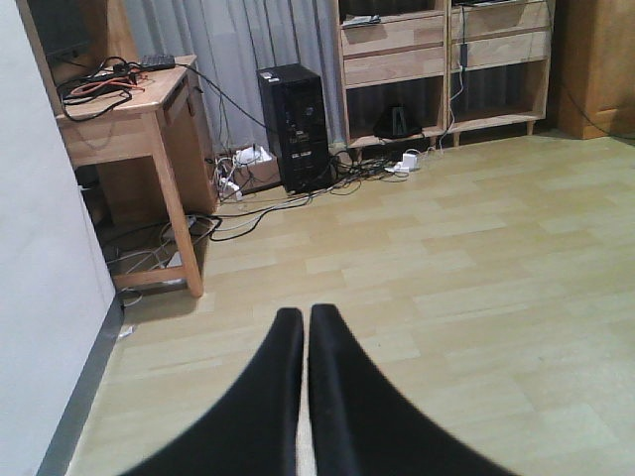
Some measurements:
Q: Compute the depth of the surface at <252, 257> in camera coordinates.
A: About 6.8 ft
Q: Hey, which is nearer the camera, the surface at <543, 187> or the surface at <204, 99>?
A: The surface at <543, 187>
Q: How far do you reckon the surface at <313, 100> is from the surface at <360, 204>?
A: About 1.9 ft
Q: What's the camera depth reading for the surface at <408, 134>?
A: About 9.4 ft
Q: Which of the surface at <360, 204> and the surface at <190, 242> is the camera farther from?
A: The surface at <360, 204>
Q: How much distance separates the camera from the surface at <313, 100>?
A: About 8.0 ft
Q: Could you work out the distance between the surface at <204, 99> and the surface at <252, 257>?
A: About 4.6 ft
